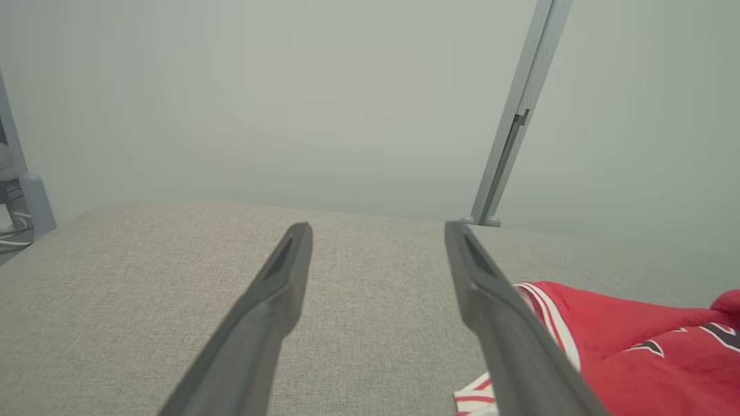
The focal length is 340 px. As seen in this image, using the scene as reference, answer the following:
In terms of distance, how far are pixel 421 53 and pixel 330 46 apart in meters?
0.172

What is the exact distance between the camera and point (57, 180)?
71.7cm

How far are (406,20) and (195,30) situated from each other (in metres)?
0.382

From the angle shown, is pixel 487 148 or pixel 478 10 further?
pixel 487 148

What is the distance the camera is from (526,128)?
72.2cm

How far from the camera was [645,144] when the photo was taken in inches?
29.12

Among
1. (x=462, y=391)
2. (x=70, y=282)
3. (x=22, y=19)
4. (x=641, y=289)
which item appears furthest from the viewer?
(x=22, y=19)

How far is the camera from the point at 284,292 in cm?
8.3

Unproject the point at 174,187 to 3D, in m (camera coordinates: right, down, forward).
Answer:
(-0.421, -0.046, 0.737)

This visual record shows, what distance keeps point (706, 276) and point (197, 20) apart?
0.916 meters

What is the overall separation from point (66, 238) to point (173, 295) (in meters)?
0.179

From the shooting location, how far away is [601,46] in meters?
0.645

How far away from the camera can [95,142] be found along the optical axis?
2.246 feet

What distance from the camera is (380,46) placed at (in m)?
0.629

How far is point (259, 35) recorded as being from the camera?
613mm

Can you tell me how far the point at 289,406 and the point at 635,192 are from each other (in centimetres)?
94.4

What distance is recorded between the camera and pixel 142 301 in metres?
0.280

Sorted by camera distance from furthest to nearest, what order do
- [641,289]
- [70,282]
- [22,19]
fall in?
1. [22,19]
2. [641,289]
3. [70,282]

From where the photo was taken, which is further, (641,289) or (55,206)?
(55,206)

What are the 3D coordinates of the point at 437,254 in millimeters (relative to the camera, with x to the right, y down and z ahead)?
(80, 54, 393)

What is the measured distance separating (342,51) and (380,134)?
0.575 ft

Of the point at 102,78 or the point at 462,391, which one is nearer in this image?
the point at 462,391

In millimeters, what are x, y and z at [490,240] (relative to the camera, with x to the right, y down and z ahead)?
(167, 45, 454)
